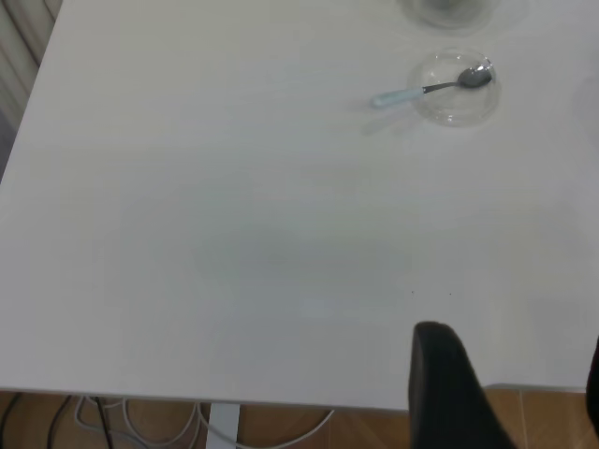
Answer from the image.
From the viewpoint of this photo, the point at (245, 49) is 59.9 centimetres away.
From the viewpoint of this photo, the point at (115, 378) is 45.7 centimetres away.
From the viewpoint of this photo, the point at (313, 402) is 44.6 centimetres away.
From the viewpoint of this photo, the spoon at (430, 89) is 57.0 centimetres away.
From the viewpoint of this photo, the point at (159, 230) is 51.2 centimetres away.
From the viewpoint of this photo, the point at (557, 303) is 47.6 centimetres away.
